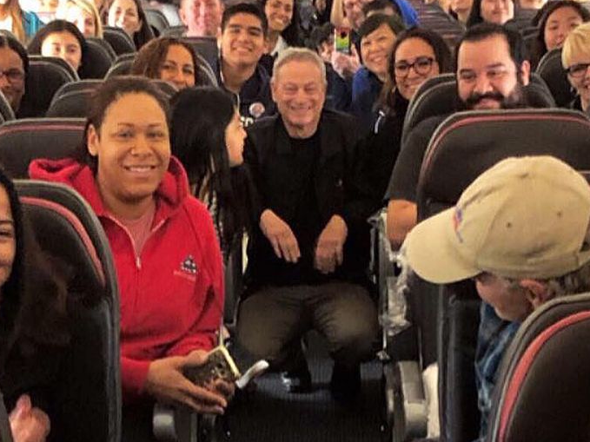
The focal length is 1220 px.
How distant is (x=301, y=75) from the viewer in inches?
205

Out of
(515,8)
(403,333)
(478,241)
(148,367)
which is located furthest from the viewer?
(515,8)

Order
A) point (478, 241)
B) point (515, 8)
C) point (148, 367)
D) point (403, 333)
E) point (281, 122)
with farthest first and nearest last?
point (515, 8) → point (281, 122) → point (403, 333) → point (148, 367) → point (478, 241)

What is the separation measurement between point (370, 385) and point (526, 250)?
342 centimetres

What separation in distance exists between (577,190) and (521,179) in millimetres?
112

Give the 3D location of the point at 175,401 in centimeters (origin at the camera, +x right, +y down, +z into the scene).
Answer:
(-34, 51, 348)

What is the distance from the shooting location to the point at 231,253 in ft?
15.9

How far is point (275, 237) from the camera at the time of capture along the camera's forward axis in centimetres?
513

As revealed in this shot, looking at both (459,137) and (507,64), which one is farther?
(507,64)

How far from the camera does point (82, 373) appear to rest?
2966 mm

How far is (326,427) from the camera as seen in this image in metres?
5.21

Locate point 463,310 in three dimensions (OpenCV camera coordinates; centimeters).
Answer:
(40, 21, 289)

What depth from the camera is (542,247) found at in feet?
7.81

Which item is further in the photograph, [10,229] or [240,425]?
[240,425]

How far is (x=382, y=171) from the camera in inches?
212

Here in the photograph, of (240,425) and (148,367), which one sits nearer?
(148,367)

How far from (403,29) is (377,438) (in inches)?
104

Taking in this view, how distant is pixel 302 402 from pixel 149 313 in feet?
6.39

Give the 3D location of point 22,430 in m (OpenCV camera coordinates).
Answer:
(-0.60, 0.46, 2.71)

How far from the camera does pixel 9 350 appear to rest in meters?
2.74

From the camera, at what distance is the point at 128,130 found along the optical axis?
12.0 ft

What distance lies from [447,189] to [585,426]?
6.12 feet

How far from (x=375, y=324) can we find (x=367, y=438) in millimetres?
474
